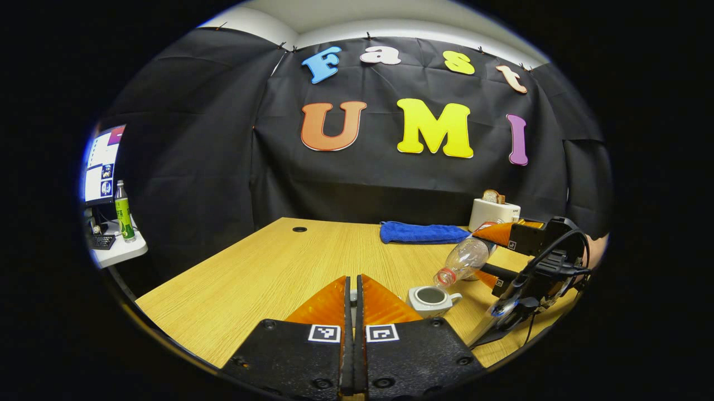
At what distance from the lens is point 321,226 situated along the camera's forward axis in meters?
0.670

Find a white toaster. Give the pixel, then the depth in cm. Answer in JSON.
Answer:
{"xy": [493, 211], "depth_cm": 49.3}

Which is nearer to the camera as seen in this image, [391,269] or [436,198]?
[391,269]

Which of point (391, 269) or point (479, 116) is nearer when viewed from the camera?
point (391, 269)

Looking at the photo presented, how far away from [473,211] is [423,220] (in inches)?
8.90

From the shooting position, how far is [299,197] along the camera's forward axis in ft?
2.522

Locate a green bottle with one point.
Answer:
(123, 211)

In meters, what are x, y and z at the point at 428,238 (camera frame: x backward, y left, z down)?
(-0.529, -0.233, 0.122)

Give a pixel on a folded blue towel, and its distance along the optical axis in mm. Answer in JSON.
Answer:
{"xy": [418, 233], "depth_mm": 566}

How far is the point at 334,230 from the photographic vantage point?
2.071 feet

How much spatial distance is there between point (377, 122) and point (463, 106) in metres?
0.439

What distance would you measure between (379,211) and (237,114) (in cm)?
85.8

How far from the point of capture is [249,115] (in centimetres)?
68.2

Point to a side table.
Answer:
[120, 250]

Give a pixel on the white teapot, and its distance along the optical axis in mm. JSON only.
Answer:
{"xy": [429, 301], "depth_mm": 187}

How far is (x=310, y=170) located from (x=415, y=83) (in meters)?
0.702

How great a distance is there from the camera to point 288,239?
506 mm

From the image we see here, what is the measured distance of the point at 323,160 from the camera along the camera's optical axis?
2.411 feet

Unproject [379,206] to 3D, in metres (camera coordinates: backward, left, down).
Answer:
(-0.725, -0.097, 0.010)

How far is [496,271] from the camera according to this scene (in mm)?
181

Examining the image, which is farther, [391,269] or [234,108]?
[234,108]

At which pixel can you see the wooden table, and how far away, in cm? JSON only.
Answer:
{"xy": [268, 278], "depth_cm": 28.3}

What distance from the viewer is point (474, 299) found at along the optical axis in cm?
22.5
